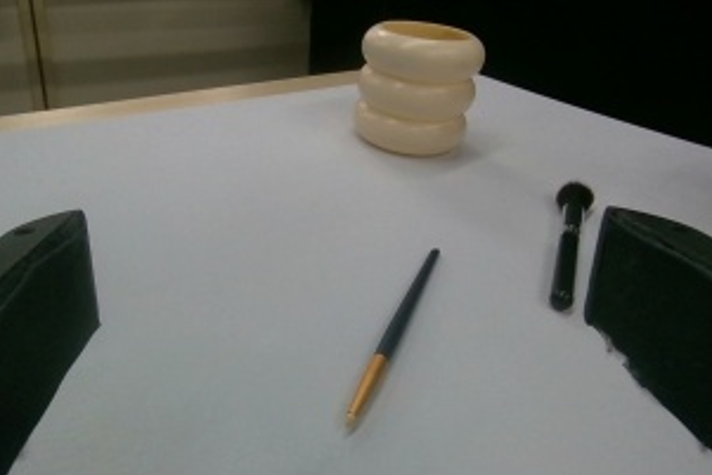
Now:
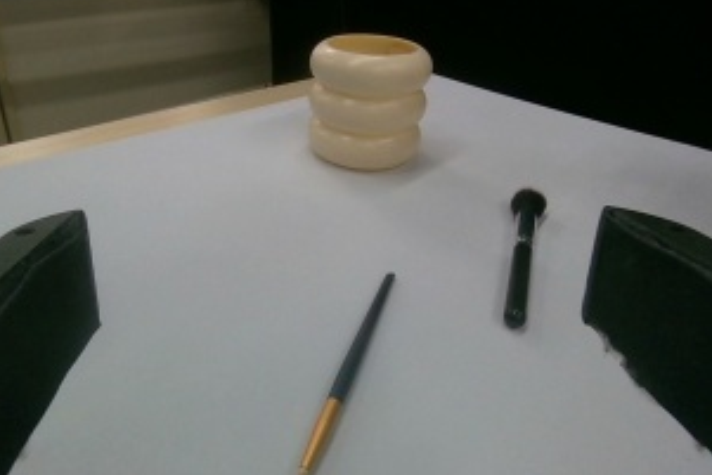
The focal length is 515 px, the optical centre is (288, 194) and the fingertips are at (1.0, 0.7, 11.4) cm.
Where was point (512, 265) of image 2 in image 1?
[558, 252]
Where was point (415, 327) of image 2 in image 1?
[459, 301]
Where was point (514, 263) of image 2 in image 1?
[560, 250]
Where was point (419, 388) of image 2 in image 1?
[464, 357]
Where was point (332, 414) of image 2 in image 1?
[379, 368]
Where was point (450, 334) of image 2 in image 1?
[495, 311]
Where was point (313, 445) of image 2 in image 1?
[360, 394]
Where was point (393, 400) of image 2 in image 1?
[438, 365]
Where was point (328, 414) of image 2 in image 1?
[375, 367]
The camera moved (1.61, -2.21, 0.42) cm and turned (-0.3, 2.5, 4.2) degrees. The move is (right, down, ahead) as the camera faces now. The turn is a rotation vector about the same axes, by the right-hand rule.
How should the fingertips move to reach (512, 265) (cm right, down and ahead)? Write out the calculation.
Same point in image 1: (558, 252)
Lens distortion: small
Corrected for the turn = (558, 252) rotated by (0.3, -2.5, -4.2) degrees = (533, 229)
Parallax in y = 229 - 265 = -36 px
Pixels from centre = 229 - 194 = 35 px
Depth = (focal length * move down - pixels from centre * move ahead) / parallax = (515 * (-2.21) - 35 * 0.42) / (-36) = (-1138.15 - 14.7) / (-36) = -1152.85 / (-36) = 32.0 cm
Right of the camera = (x - centre x) * depth / focal length = (512 - 288) * 32.0 / 515 = 13.9 cm
Down from the camera = (y - centre y) * depth / focal length = (265 - 194) * 32.0 / 515 = 4.4 cm
From the fingertips = (right, down, depth) - fingertips = (13.9, 4.4, 32.0) - (1.0, 0.7, 11.4) = (12.9, 3.7, 20.6) cm
If I closed now, would that point be between the fingertips? no
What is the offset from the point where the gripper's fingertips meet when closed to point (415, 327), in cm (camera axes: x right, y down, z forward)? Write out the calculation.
Same point in image 1: (459, 301)
Lens distortion: small
Corrected for the turn = (459, 301) rotated by (0.3, -2.5, -4.2) degrees = (441, 285)
Parallax in y = 285 - 327 = -42 px
Pixels from centre = 285 - 194 = 91 px
Depth = (focal length * move down - pixels from centre * move ahead) / parallax = (515 * (-2.21) - 91 * 0.42) / (-42) = (-1138.15 - 38.22) / (-42) = -1176.37 / (-42) = 28.0 cm
Right of the camera = (x - centre x) * depth / focal length = (415 - 288) * 28.0 / 515 = 6.9 cm
Down from the camera = (y - centre y) * depth / focal length = (327 - 194) * 28.0 / 515 = 7.2 cm
From the fingertips = (right, down, depth) - fingertips = (6.9, 7.2, 28.0) - (1.0, 0.7, 11.4) = (5.9, 6.5, 16.6) cm
If I closed now, would that point be between the fingertips? no
